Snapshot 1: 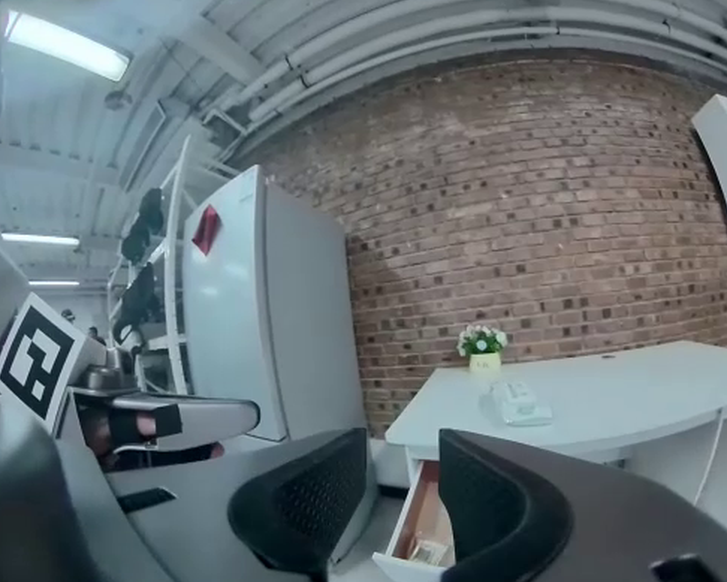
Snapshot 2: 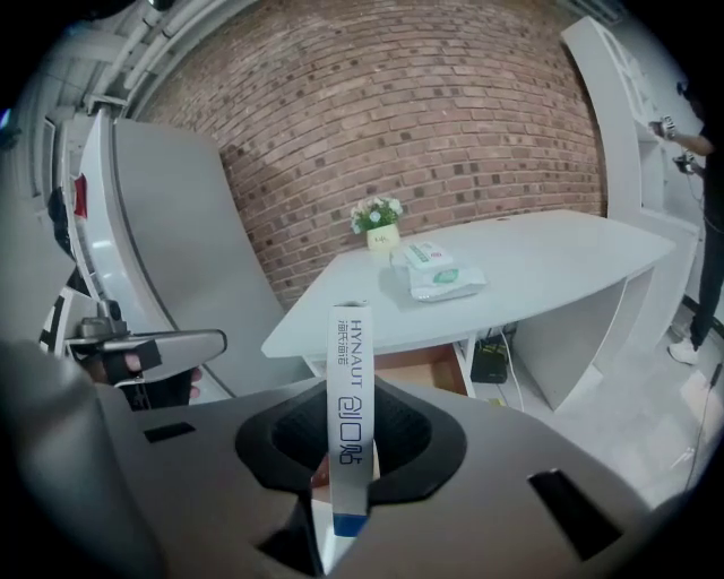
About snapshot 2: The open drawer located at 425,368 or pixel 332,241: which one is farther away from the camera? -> pixel 332,241
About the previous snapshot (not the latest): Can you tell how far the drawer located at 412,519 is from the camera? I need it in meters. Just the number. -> 0.34
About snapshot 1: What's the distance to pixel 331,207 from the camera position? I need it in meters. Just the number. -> 1.25
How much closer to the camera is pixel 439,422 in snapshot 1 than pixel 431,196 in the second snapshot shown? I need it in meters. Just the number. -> 0.17
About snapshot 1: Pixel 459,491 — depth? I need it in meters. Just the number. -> 0.07
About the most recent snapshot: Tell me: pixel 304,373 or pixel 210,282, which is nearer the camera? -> pixel 210,282
